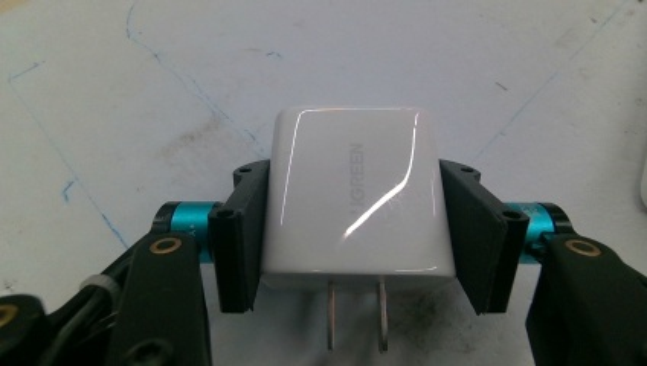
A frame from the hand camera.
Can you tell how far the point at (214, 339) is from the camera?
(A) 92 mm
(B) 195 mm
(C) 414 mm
A
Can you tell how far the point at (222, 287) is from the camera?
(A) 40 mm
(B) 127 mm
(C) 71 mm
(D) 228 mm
C
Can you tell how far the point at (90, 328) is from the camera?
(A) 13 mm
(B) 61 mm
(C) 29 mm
B
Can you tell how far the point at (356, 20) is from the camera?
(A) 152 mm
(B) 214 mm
A
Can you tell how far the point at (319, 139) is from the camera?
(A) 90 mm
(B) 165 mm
A
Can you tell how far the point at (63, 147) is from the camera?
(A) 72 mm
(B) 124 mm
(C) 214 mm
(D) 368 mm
B
